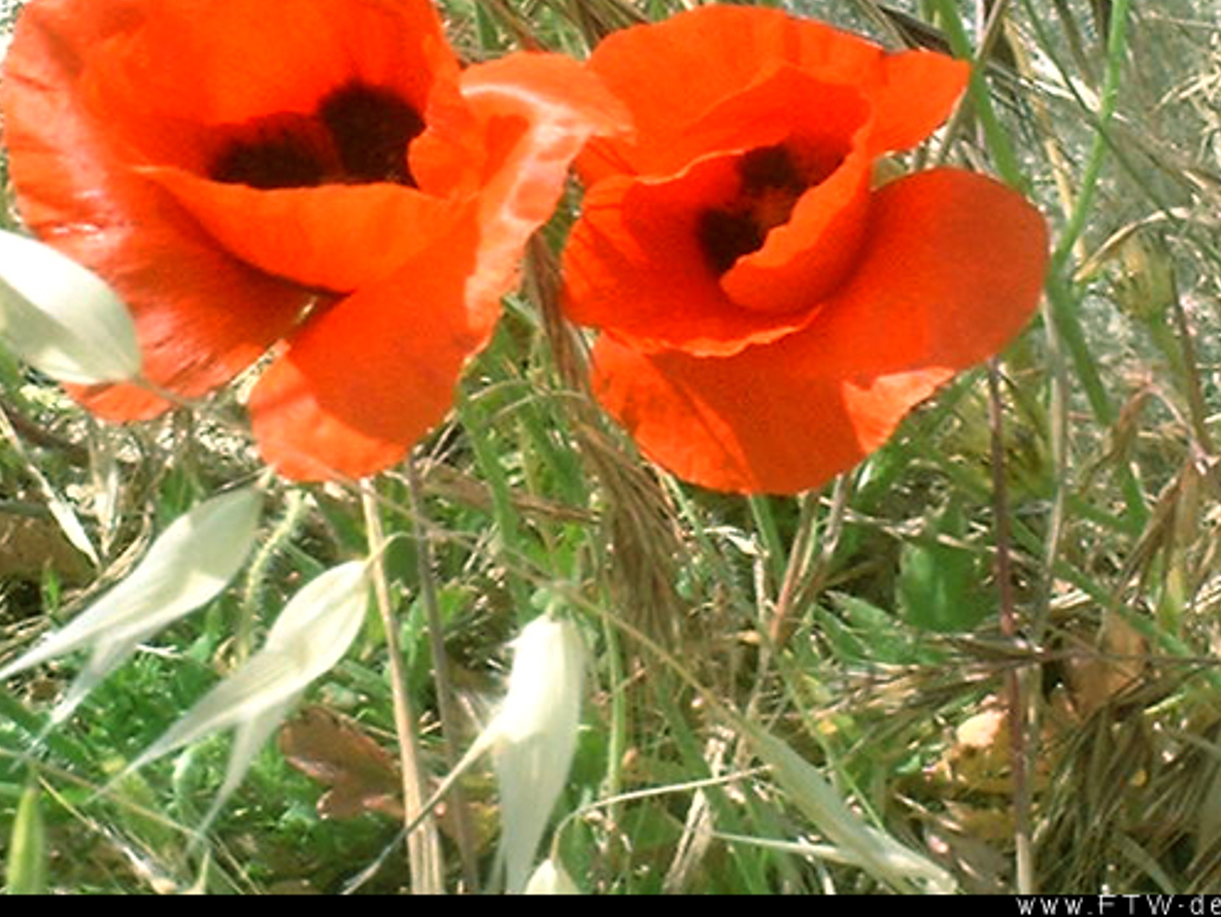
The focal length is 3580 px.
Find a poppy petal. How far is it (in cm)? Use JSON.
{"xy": [124, 203], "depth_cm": 41.6}
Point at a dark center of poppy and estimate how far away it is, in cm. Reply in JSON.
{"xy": [325, 144], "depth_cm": 44.1}
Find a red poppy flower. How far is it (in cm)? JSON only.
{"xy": [287, 174], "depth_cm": 43.9}
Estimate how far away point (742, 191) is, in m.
0.445
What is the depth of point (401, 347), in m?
0.393
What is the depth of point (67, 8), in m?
0.423
